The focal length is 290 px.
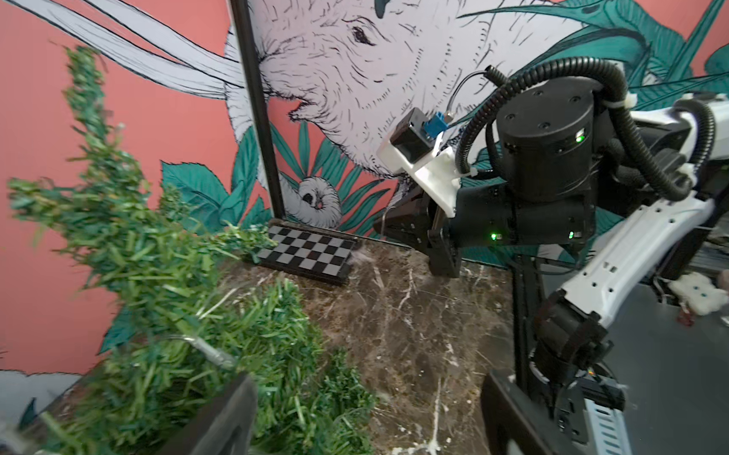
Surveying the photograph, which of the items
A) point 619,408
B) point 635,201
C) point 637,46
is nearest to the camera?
point 635,201

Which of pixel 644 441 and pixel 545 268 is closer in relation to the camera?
pixel 644 441

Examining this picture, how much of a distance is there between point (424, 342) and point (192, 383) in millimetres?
456

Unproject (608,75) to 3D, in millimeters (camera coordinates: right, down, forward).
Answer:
(148, -86, 170)

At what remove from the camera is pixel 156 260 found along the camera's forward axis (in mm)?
138

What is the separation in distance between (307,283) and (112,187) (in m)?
0.582

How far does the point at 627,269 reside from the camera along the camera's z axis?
0.381m

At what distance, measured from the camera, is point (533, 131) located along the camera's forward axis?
18.3 cm

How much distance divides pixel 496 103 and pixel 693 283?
74.0cm

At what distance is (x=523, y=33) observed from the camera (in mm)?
518

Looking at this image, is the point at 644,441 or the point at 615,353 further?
the point at 615,353

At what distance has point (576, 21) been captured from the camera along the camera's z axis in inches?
19.07

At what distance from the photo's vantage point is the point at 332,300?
0.641 m

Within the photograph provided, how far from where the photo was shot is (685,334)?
1.761 ft

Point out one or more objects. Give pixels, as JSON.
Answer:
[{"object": "string light", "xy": [212, 350]}]

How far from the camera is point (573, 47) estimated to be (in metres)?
0.503

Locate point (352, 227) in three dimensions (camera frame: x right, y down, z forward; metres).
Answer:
(-0.039, -0.002, 0.914)

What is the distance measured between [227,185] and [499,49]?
71.0 centimetres
